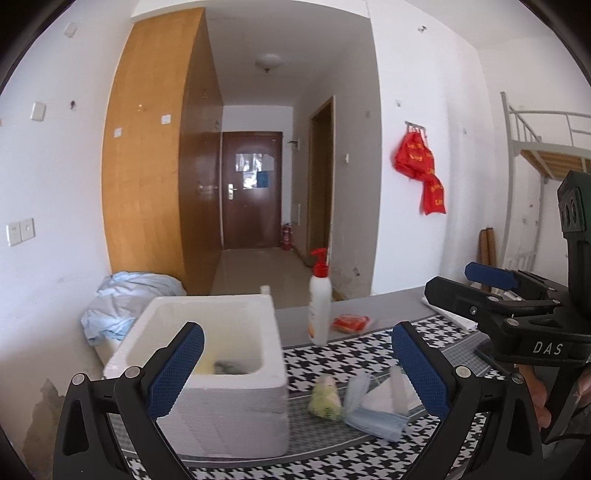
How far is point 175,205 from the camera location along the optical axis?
1.201 meters

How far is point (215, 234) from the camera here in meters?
2.915

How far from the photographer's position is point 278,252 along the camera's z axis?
3.771 metres

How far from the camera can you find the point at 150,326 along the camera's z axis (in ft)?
0.760

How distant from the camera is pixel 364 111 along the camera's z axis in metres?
1.403

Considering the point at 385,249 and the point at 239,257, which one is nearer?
the point at 385,249

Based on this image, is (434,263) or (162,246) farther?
(434,263)

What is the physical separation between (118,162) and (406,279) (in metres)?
2.205

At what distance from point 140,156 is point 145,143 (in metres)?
0.088

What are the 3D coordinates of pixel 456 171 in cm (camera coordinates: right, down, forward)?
(134.4, -72.3, 147.1)

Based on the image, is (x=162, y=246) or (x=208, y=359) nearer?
(x=208, y=359)

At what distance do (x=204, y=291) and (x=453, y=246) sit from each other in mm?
2269

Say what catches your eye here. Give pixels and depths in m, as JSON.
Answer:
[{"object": "red packet", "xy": [351, 323], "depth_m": 0.485}, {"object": "white foam box", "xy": [222, 369], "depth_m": 0.312}, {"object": "blue face mask", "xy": [364, 412], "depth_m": 0.244}]

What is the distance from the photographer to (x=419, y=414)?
0.825ft

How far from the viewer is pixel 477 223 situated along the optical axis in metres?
1.702

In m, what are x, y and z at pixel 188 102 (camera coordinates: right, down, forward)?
(-0.730, -1.034, 1.138)

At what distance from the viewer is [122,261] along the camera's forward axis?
1.196 m

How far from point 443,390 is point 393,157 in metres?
1.558
